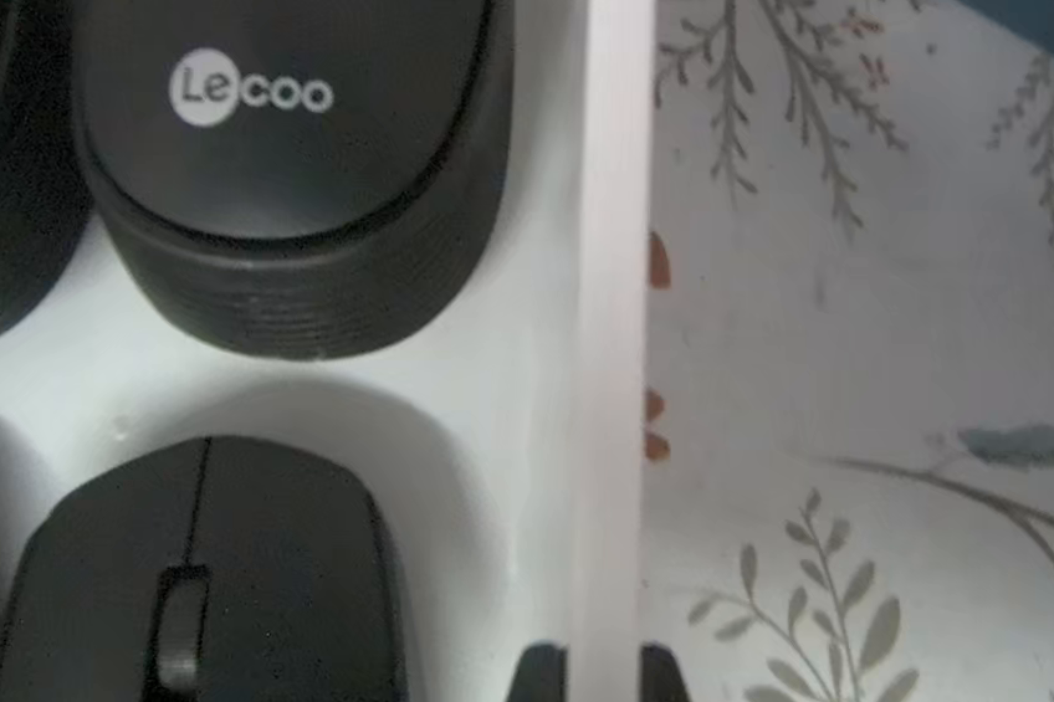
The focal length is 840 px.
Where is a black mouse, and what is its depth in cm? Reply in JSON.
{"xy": [291, 88], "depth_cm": 10.7}
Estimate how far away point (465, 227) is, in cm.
12.1
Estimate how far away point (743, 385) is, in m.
0.14
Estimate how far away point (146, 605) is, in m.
0.11
